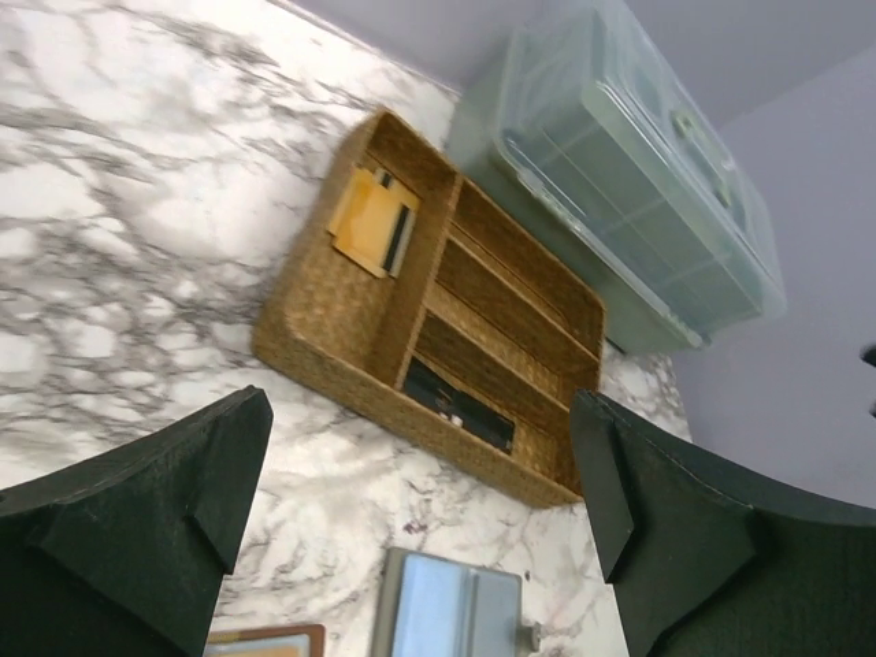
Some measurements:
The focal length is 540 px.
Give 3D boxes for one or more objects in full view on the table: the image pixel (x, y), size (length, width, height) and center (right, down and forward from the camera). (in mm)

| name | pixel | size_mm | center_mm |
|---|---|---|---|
| brown wooden organizer box | [474, 296] | [368, 268, 63] | [31, -5, 519] |

